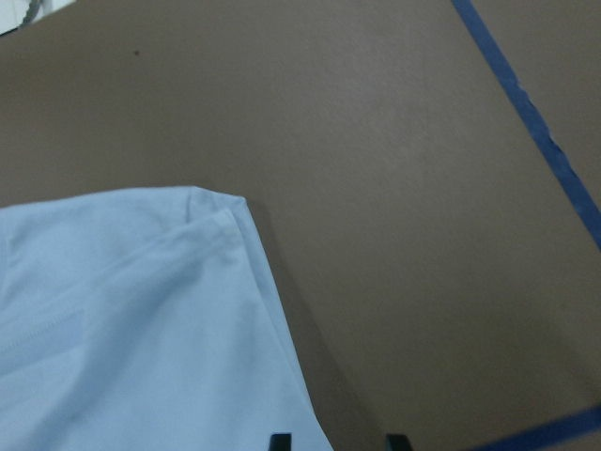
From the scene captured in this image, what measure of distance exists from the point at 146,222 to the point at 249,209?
6.9 cm

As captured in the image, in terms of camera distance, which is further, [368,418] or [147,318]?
[147,318]

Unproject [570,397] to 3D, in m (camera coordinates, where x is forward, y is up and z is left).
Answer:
(0.206, -0.083, -0.128)

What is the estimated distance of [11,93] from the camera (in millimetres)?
339

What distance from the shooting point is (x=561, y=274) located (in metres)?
0.220

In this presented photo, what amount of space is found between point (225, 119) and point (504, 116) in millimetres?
172

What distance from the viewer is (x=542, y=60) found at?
0.824 ft

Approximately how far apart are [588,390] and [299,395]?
13.8 centimetres

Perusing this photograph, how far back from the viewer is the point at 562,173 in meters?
0.233

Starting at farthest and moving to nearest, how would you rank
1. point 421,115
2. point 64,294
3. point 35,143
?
1. point 35,143
2. point 64,294
3. point 421,115

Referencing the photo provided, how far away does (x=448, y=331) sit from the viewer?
8.88 inches

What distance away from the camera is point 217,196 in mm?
268

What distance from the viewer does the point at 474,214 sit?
0.779 ft

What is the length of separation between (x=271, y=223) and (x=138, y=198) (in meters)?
0.094

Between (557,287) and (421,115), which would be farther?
(421,115)

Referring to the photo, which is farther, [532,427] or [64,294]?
[64,294]

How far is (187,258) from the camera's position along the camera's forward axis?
0.263 meters

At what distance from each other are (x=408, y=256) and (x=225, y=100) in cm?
15.9

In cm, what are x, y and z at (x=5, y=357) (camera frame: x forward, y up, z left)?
(27.9, -8.6, 19.2)

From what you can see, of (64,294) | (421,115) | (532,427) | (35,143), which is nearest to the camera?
(532,427)

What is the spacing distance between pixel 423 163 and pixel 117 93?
0.729 ft

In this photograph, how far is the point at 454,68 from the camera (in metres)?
0.262

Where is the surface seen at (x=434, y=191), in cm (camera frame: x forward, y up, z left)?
(24.6, 1.9, -7.5)
